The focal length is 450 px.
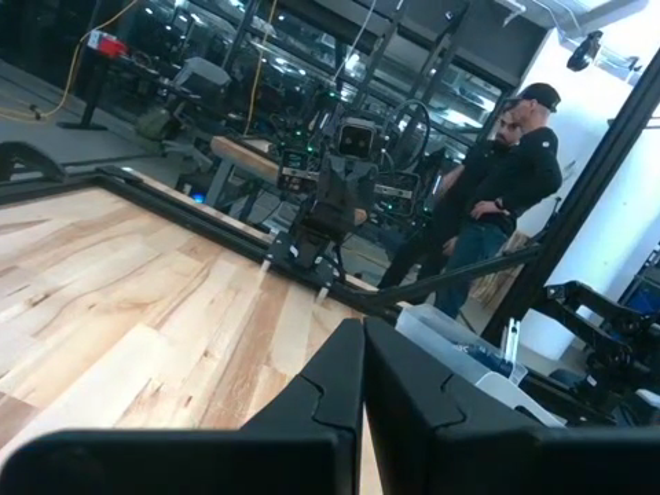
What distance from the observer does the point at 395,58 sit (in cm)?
456.3

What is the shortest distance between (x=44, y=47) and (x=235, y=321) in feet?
17.087

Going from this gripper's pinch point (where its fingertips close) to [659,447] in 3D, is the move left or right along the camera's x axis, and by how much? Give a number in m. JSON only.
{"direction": "right", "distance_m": 0.018}

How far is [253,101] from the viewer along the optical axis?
14.998 feet

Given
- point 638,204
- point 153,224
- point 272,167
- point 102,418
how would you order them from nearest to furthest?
point 102,418
point 153,224
point 272,167
point 638,204

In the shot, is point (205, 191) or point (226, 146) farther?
point (205, 191)

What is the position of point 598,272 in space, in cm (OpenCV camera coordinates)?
(248.4, 23.6, 412.1)

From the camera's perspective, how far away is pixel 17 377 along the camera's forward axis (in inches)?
12.06

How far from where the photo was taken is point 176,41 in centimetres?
442.8

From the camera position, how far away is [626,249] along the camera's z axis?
4.075 m

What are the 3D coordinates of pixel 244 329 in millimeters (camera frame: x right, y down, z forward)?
(-102, 96, 524)

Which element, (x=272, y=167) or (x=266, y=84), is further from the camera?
(x=266, y=84)

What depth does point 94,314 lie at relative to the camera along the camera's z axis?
0.414 meters

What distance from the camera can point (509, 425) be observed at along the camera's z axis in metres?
0.057

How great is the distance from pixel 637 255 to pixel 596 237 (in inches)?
16.25

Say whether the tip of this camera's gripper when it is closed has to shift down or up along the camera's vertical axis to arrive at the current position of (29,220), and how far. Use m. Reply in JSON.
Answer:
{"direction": "up", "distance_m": 0.052}

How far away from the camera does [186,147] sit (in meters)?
4.825

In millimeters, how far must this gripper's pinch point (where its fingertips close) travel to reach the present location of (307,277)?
652

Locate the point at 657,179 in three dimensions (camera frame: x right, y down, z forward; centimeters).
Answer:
(290.2, -60.3, 394.8)

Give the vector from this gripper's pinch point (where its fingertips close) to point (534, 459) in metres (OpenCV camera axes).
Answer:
(0.008, -0.003, -0.073)

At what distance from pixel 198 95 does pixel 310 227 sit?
13.947 ft

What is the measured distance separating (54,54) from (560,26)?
196.42 inches

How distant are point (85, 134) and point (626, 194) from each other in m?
5.031

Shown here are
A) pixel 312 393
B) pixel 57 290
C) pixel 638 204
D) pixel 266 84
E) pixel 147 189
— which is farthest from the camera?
pixel 266 84

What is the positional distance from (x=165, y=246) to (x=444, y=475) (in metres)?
0.637

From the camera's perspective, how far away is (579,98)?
14.345 feet

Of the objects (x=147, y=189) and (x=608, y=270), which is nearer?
(x=147, y=189)
